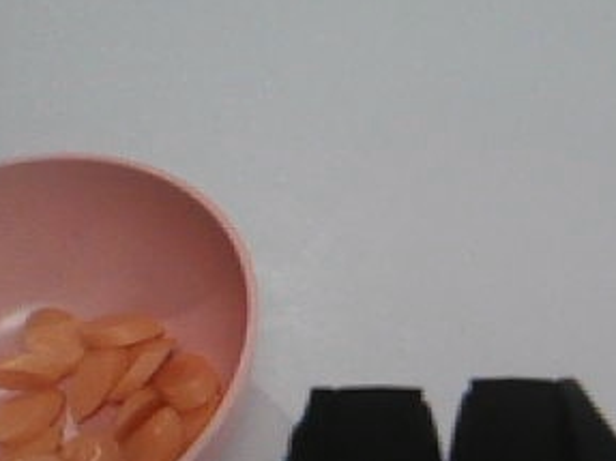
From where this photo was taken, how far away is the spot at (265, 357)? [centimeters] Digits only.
35.3
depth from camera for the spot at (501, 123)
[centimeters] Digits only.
41.0
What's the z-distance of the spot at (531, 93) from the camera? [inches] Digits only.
16.5
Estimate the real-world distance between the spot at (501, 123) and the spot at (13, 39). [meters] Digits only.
0.213
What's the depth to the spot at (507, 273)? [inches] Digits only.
14.3
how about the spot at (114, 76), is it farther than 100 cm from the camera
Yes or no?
No.
